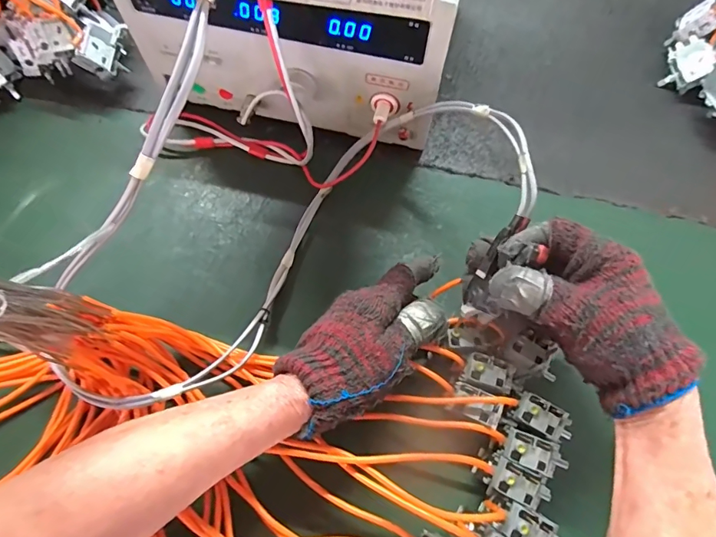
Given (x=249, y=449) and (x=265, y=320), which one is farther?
(x=265, y=320)

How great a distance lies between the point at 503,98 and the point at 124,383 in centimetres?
49.6

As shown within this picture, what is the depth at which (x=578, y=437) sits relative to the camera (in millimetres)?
357

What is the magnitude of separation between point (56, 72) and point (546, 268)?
0.58 meters

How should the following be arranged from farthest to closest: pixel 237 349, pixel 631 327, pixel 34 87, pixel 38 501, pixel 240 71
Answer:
pixel 34 87, pixel 240 71, pixel 237 349, pixel 631 327, pixel 38 501

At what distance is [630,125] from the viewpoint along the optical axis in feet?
1.72

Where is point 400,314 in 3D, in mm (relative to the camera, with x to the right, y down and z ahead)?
(34, 36, 348)

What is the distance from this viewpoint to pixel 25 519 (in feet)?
0.70

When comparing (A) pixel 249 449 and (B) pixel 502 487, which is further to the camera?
(B) pixel 502 487

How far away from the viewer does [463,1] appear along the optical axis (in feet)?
1.90

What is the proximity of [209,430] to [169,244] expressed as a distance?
0.23 meters

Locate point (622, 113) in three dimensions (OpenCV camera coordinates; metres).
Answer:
(0.316, -0.185, 0.529)

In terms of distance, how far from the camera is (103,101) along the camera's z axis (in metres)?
0.51

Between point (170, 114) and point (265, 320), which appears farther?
point (265, 320)

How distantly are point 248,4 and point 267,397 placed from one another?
0.34 meters

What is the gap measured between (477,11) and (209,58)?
13.92 inches

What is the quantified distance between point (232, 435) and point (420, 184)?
12.52 inches

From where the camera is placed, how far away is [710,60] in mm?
502

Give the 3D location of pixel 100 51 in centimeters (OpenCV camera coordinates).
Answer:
(-28.8, -24.3, 48.2)

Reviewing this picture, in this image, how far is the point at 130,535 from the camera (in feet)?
0.81

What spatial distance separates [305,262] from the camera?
1.434 ft

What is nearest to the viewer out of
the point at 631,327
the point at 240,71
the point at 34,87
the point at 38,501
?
the point at 38,501

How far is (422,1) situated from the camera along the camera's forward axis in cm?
29.5
